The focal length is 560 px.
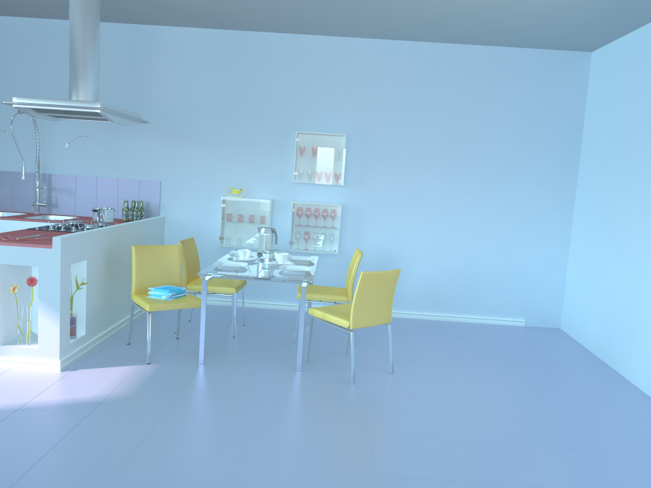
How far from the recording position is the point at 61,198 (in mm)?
5210

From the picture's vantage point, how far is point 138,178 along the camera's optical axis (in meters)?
5.19

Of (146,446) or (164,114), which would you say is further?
(164,114)

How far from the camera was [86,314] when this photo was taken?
144 inches

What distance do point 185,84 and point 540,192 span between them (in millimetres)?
3353

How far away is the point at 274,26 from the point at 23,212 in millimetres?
2860

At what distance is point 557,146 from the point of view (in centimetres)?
507

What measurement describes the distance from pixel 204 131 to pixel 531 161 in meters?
2.97

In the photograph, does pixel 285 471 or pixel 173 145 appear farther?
pixel 173 145

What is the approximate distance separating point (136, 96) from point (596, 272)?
4232 millimetres

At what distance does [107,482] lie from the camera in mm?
2206

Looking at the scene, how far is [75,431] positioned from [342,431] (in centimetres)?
125

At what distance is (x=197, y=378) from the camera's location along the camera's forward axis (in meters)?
3.38

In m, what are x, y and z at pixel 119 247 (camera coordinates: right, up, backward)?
(-1.52, -0.03, -4.17)

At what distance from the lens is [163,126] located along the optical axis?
513cm

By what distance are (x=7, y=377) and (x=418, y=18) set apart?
12.2ft

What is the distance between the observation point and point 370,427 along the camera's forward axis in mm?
2860

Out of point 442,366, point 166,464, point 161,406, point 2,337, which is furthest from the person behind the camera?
point 442,366

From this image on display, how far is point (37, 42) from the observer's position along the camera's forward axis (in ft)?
16.6

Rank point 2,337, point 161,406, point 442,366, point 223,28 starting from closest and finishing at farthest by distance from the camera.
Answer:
point 161,406 → point 2,337 → point 442,366 → point 223,28

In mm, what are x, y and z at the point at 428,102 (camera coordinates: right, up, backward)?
(926, 1267, -5051)

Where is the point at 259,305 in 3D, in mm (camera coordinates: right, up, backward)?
(-622, -580, -5280)

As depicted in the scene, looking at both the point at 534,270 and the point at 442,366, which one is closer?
the point at 442,366
